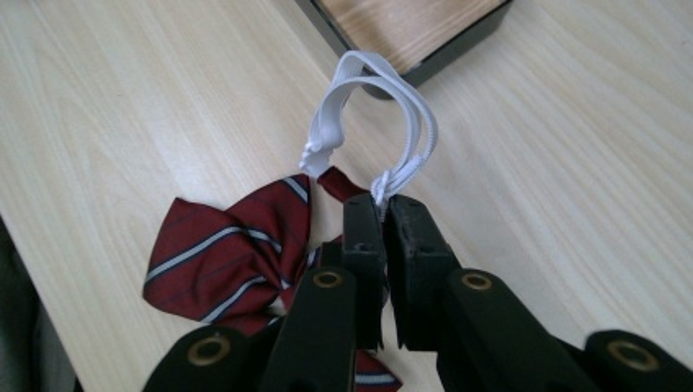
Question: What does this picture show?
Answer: A black robot gripper holds a white elastic band next to a dark red striped bow on a light wooden table.

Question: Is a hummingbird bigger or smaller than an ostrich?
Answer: A hummingbird is much smaller than an ostrich.

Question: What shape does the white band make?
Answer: It makes a rounded loop.

Question: Tell me how far it is between the surface at (118, 301) and the surface at (427, 304).
Answer: 20.3 centimetres

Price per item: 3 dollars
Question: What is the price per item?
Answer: 3 dollars

Question: How much distance separates the camera from the striped bow located at (237, 245)?
Answer: 18.8 centimetres

Question: Does the surface at (366, 151) appear closer to the camera than the surface at (427, 304) in this picture? Return a boolean.
Answer: false

